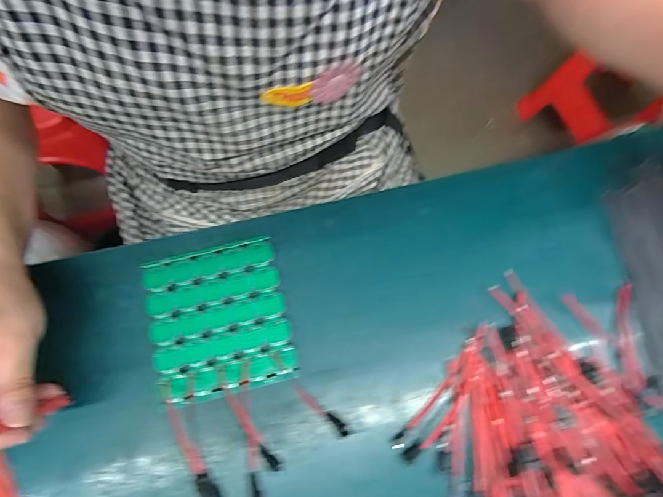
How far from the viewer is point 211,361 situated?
0.27m

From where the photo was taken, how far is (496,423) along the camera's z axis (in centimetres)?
26.6

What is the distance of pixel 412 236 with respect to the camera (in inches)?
12.02

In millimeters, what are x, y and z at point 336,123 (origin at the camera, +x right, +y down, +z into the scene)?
(3, -107, 301)

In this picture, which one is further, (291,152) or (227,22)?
(291,152)

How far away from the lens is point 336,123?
11.83 inches

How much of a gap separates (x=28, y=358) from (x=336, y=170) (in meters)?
0.31

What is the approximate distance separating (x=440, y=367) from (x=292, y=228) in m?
0.17

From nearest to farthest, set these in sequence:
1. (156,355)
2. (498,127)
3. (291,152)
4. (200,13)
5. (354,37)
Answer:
(200,13)
(354,37)
(156,355)
(291,152)
(498,127)

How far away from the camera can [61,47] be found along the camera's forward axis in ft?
0.64

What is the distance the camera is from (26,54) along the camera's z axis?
0.20m

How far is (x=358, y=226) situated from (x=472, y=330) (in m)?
0.13

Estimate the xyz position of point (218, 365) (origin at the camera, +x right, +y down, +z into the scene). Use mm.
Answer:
(-91, 93, 271)

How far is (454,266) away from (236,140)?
20.7cm

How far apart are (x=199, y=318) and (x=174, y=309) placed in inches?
0.89

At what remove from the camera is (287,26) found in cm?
19.9

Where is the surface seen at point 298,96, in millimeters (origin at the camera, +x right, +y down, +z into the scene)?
(-24, -108, 248)

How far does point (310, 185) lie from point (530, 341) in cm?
24.7

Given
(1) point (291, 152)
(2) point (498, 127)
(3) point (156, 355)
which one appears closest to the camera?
(3) point (156, 355)

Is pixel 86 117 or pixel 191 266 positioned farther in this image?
pixel 191 266

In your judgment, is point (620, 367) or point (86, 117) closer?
point (86, 117)

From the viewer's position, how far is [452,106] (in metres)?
1.36

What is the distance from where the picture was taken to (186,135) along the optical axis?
25.7cm
